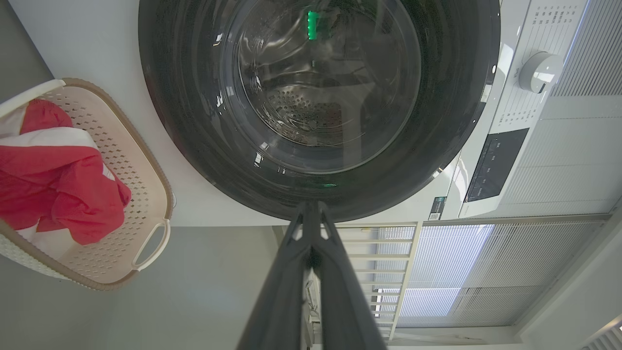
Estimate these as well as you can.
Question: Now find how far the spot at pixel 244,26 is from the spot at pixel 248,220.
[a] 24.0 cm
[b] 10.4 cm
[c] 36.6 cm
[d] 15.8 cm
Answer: [c] 36.6 cm

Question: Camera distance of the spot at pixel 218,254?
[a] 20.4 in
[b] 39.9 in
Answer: [b] 39.9 in

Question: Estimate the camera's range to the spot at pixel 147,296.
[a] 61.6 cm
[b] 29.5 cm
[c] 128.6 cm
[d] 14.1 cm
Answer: [a] 61.6 cm

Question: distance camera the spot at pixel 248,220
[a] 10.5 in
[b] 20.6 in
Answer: [b] 20.6 in

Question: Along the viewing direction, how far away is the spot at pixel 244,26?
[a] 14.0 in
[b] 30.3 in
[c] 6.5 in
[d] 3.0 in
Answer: [a] 14.0 in

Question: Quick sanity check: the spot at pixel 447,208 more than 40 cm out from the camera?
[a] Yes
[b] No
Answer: [a] Yes

